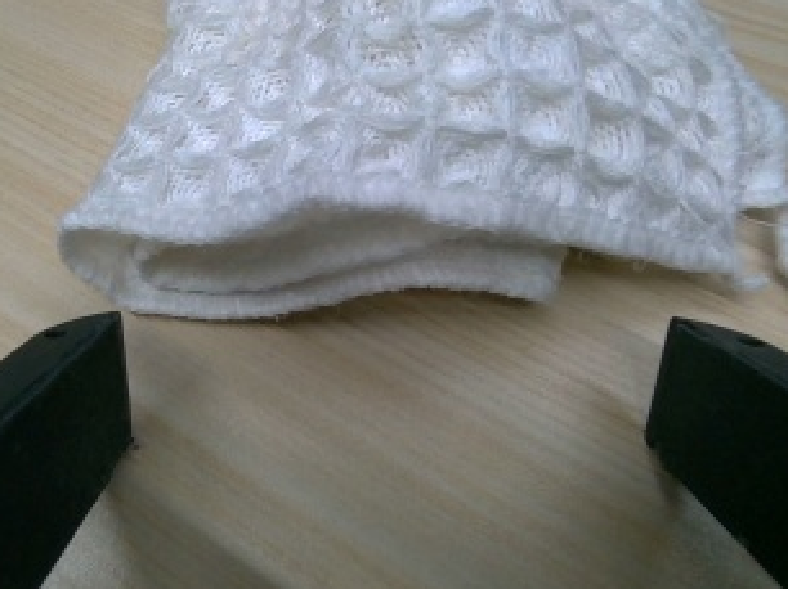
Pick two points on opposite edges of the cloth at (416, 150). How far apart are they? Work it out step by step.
Physical size ≈ 13.4 cm
Edge pixels: (119, 142), (786, 161)
Apparent size = √((786 − 119)² + (161 − 142)²) = 667 px
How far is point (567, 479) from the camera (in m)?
0.093
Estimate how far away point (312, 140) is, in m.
0.082
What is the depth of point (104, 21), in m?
0.148
